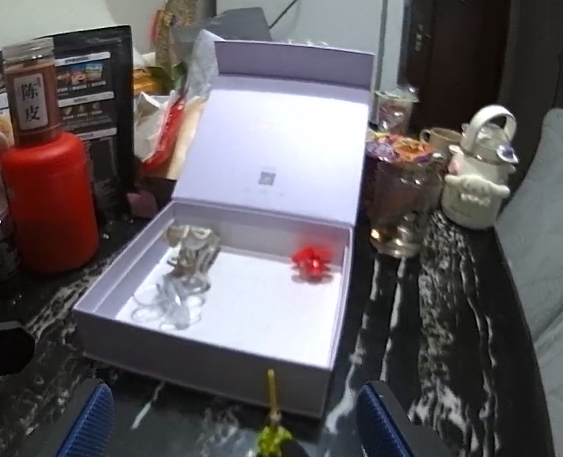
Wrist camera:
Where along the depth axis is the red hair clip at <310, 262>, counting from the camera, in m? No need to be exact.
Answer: About 0.47 m.
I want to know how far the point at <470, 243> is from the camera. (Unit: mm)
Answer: It's 596 mm away.
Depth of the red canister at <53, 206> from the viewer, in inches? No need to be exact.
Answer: Around 16 in.
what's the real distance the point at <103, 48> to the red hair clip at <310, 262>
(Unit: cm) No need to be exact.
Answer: About 37 cm.
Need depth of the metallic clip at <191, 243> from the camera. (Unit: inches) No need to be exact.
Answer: It's about 16 in away.
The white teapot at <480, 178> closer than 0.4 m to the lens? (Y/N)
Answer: N
